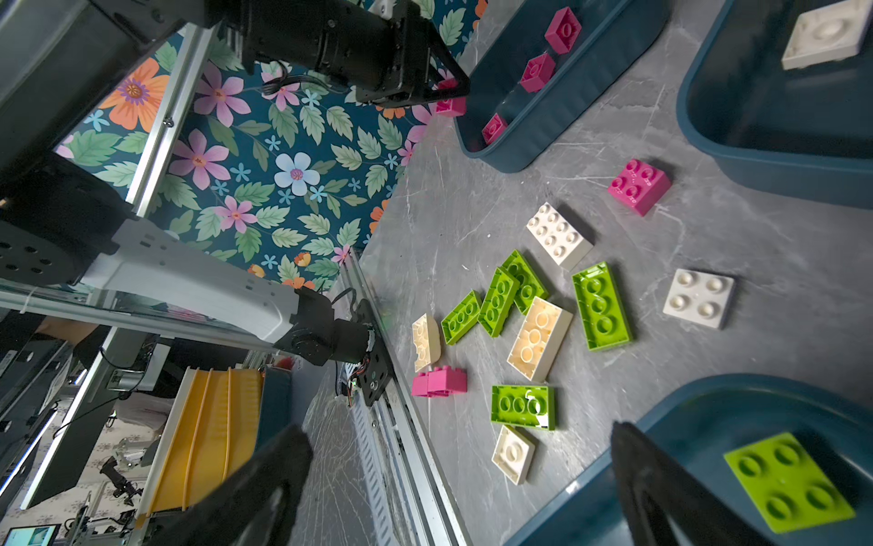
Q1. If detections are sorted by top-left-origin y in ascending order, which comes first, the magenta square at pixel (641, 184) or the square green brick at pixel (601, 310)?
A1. the magenta square

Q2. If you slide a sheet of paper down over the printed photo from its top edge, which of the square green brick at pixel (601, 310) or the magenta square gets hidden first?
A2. the magenta square

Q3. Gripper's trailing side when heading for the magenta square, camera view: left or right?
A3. left

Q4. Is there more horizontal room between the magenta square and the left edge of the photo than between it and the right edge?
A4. yes

